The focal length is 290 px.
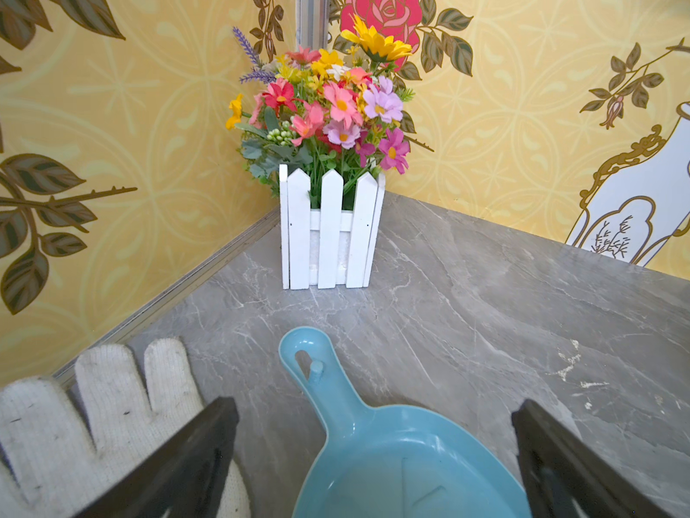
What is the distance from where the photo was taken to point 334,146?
0.224m

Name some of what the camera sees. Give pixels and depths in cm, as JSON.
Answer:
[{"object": "light blue dustpan", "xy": [399, 458], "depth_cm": 18.6}, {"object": "white knit glove", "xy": [123, 423], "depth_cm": 19.3}, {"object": "white fence", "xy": [328, 225], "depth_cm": 26.4}]

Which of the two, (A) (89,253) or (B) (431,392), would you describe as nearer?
(B) (431,392)

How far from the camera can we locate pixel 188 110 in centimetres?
30.9

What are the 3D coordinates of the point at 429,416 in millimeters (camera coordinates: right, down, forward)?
(58, 100, 194)

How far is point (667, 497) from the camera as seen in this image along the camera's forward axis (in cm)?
18.1

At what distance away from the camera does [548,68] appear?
1.197 ft

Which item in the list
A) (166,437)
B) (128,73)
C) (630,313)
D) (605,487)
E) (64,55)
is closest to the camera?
(605,487)

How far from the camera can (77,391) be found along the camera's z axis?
212mm

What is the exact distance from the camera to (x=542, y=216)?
45.5 centimetres

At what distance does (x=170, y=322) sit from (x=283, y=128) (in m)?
0.184

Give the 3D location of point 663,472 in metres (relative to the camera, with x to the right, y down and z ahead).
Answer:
(0.230, 0.144, 0.193)

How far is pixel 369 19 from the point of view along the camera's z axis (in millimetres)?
421

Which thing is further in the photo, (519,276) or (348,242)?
(519,276)

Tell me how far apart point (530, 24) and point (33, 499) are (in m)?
0.597

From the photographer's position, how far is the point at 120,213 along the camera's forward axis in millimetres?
280

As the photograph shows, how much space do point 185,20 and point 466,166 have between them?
0.404 meters

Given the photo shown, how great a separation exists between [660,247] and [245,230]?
0.641 metres
